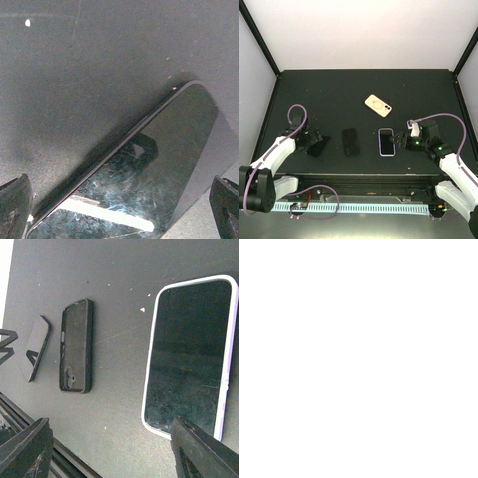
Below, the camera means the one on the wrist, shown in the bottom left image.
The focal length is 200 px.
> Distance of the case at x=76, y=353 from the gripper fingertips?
approximately 237 millimeters
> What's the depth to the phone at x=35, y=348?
approximately 439 millimeters
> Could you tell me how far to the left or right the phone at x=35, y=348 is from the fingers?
left: 170 millimeters
